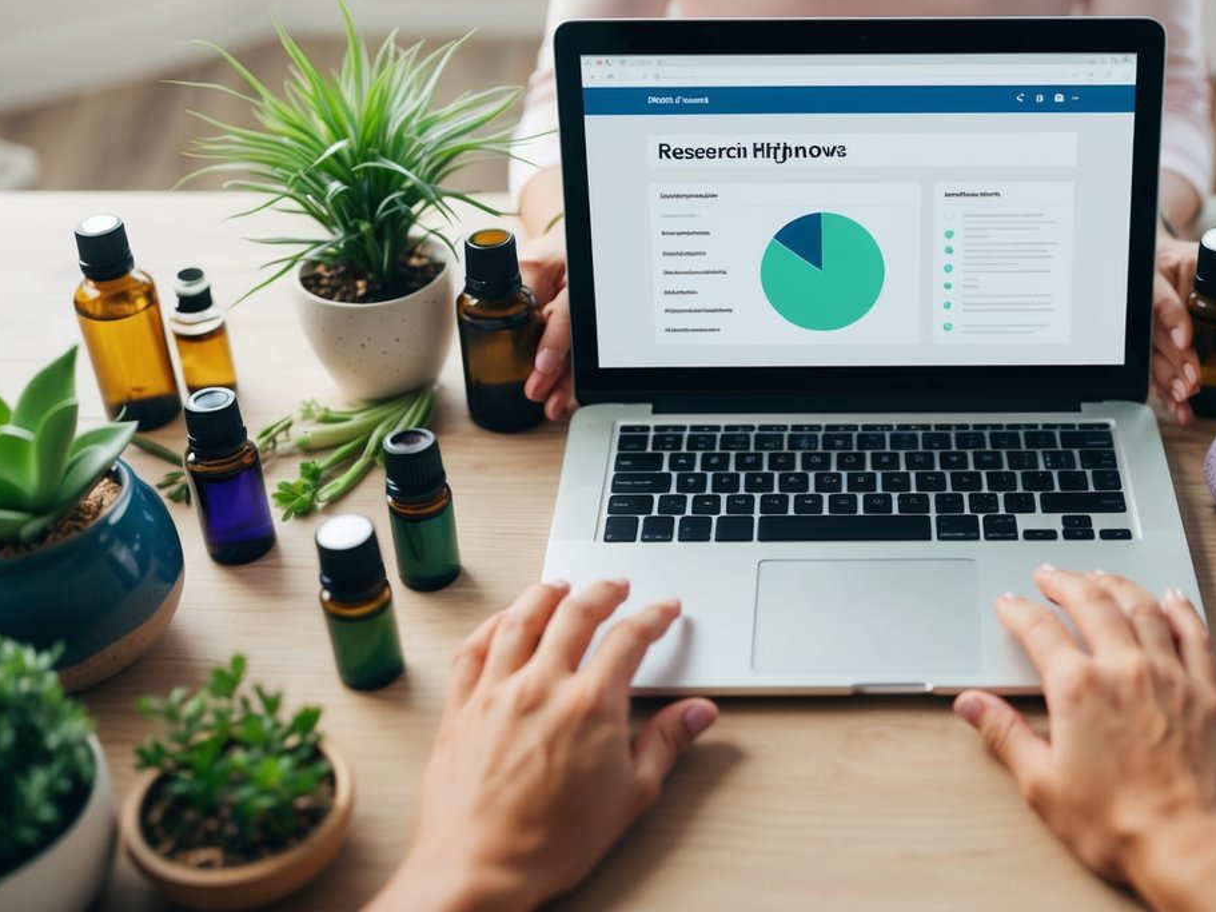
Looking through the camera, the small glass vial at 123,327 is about 120 centimetres away.
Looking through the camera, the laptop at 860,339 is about 119 centimetres away.
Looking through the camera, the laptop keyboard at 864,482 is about 115 centimetres away.
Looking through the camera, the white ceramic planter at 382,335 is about 121 centimetres away.
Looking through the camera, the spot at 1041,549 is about 111 centimetres away.
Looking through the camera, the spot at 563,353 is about 122 centimetres away.
